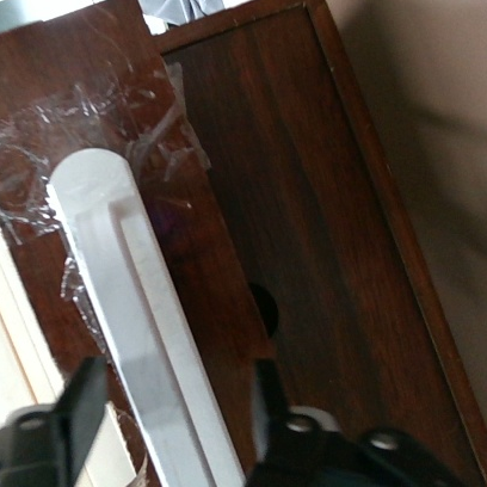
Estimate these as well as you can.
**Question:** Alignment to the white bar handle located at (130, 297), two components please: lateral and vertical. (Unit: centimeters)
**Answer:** Adjust 1.4 cm left and 2.2 cm up.

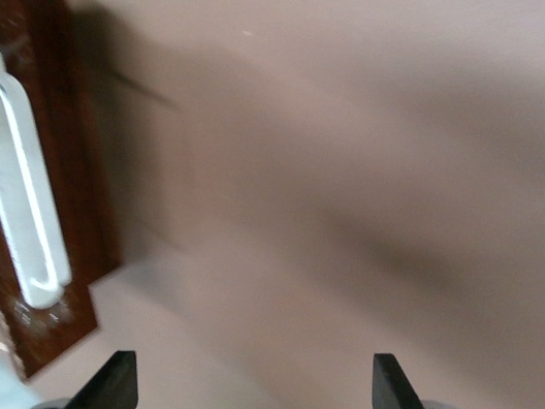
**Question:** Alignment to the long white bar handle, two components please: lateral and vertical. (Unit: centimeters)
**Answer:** Adjust 20.3 cm left and 5.4 cm up.

